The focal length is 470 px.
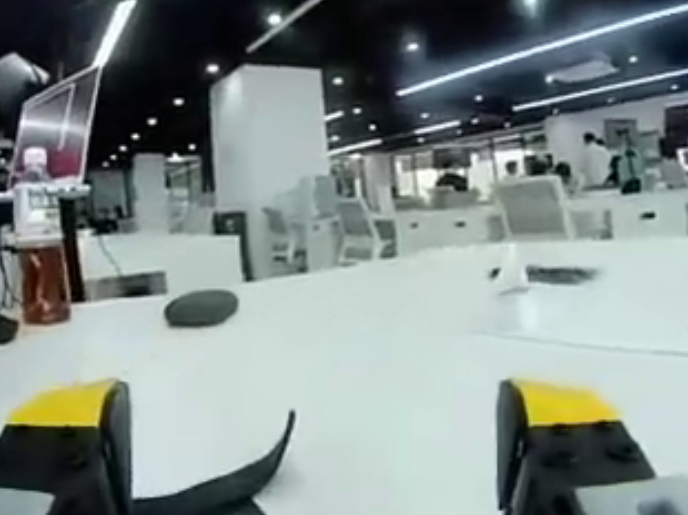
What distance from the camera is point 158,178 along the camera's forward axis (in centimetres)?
554.6

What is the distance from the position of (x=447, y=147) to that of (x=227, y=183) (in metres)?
2.619

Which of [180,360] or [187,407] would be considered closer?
[187,407]

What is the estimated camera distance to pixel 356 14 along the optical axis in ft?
13.284

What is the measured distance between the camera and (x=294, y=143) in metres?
4.888

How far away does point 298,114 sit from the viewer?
495.2 centimetres

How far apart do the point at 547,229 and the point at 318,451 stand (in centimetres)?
236.7

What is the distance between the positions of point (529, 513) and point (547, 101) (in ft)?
19.039

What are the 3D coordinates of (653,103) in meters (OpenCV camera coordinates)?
(3.624, -1.607, 4.304)

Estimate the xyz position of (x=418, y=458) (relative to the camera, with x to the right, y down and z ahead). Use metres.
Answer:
(0.035, 0.094, 0.201)

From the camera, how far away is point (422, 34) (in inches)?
176.82

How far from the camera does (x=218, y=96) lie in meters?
4.940

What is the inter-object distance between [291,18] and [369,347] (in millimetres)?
4259

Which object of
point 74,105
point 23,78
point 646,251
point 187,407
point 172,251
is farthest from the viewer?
point 172,251

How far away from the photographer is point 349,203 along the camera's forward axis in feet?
12.169

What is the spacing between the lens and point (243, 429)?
24.0cm

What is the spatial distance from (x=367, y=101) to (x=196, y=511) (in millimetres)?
5723

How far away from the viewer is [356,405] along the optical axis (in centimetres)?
26.7

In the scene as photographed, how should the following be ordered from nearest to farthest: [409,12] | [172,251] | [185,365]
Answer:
[185,365] < [172,251] < [409,12]

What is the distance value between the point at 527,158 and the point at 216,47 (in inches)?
149.22

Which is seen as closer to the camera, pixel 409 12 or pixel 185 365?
pixel 185 365

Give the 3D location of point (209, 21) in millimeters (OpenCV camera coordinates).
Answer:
(-1268, -2220, 3869)

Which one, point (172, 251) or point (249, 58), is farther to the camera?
point (249, 58)
